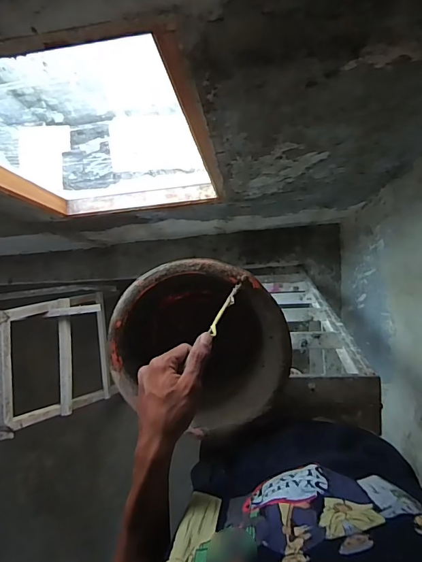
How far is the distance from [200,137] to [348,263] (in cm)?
167.0

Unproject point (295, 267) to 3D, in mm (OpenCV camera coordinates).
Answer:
(550, -87, 2641)

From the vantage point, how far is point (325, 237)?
2.539 m

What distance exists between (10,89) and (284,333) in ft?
2.728

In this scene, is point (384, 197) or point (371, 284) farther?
point (371, 284)

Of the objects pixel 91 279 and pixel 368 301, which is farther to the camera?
pixel 91 279

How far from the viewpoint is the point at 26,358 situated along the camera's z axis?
263.0cm

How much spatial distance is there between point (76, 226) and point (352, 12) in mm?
1717

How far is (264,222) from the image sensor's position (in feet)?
8.163

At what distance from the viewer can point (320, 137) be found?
1.140 meters

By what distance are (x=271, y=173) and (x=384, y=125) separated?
0.396 metres

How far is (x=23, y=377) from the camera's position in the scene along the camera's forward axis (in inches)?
104.00

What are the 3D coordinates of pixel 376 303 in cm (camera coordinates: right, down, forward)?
(75.8, 10.2, 185.3)

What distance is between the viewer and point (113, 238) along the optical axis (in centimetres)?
250.1

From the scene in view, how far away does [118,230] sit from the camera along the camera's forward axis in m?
2.383

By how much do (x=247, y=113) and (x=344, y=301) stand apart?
1.718 metres

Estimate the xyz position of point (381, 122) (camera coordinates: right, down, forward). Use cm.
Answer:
(45.6, -42.5, 107.7)

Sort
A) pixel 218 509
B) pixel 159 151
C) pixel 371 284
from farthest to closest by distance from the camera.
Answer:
pixel 371 284 > pixel 159 151 > pixel 218 509

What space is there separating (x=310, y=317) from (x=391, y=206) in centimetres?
58.8

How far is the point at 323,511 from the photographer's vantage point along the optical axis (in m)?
0.365

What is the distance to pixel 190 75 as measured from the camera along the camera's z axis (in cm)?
76.8

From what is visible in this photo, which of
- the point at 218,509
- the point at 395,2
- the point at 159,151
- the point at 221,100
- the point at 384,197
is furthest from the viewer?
the point at 384,197

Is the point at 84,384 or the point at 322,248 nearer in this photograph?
the point at 84,384
